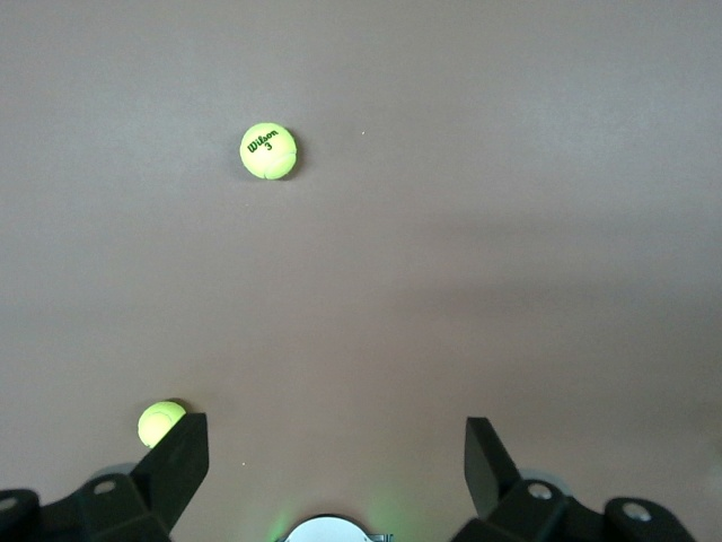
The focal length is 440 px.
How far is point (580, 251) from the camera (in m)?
0.62
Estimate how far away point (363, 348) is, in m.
0.64
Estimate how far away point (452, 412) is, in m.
0.67
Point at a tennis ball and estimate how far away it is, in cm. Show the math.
Pixel: (266, 149)
Endpoints: (239, 151), (296, 151)
Size in pixels = 296 − 239 = 57 px
Real size ≈ 6.8 cm
Distance = focal length × real size ÷ size in pixels = 440 × 6.8 ÷ 57 = 52.5 cm
